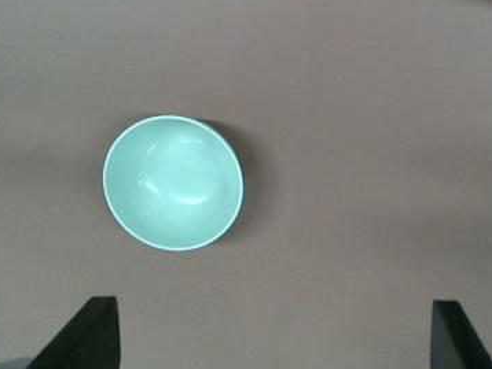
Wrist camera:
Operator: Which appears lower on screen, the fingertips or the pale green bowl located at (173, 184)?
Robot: The fingertips
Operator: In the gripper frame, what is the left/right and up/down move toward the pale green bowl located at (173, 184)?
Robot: Left by 135 mm and down by 55 mm
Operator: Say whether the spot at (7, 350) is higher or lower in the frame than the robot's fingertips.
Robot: Lower
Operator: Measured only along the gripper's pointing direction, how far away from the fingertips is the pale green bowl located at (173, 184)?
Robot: About 394 mm
